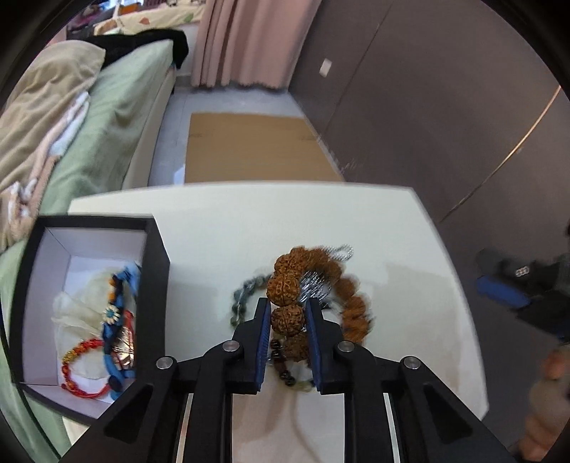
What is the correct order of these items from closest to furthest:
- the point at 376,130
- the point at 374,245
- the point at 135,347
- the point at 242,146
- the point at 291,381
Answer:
the point at 135,347, the point at 291,381, the point at 374,245, the point at 376,130, the point at 242,146

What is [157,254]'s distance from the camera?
110 mm

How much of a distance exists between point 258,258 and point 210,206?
0.06 metres

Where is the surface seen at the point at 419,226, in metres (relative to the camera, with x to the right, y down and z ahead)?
(0.173, -0.028, 0.249)

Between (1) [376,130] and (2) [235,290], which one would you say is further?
(1) [376,130]

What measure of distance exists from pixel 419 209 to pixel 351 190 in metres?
0.11

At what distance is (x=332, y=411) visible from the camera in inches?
4.95

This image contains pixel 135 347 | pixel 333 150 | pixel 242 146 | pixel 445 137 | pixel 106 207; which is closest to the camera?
pixel 135 347

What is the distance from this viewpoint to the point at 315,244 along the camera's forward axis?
0.19 m

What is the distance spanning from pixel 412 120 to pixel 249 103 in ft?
3.21

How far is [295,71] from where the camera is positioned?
3.878ft

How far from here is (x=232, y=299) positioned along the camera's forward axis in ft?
0.49

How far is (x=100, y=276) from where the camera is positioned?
11.9cm

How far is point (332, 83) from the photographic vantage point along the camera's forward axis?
87.1 centimetres

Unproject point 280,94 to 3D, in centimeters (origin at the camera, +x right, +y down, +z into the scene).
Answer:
(-4.3, -109.4, 129.4)

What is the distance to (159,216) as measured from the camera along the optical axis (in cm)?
16.3

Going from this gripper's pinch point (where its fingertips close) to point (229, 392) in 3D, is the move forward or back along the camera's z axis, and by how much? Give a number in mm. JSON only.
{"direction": "back", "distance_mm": 69}

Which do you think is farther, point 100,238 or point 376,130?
point 376,130

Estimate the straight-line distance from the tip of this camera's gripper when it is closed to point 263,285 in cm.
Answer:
3.5

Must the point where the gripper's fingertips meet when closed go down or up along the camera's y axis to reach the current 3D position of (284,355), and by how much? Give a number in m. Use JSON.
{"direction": "down", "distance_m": 0.035}

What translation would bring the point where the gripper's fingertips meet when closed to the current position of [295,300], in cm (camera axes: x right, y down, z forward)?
(0.6, -0.3, 0.1)

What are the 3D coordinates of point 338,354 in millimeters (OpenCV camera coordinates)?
(19, 40, 73)

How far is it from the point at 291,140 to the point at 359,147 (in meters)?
0.36

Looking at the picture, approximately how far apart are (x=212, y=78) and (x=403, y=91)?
1122 millimetres

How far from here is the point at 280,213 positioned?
0.20 meters

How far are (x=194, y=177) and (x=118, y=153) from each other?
458mm

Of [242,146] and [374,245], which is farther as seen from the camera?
[242,146]
